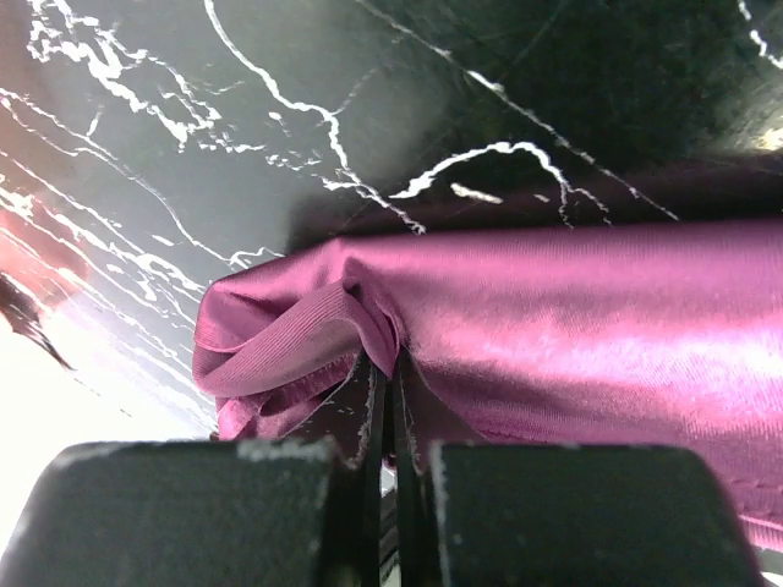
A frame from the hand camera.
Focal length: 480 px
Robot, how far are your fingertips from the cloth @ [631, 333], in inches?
approx 2.9 inches
